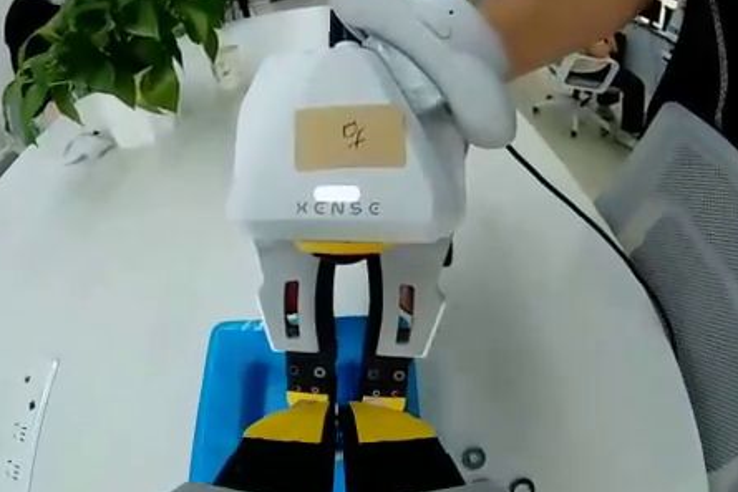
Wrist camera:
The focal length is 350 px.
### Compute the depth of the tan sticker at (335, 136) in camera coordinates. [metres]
About 0.076 metres.

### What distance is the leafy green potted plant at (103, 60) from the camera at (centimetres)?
The camera is 33.6 centimetres from the leafy green potted plant at (103, 60).

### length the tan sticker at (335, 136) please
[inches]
That's around 1.0 inches.

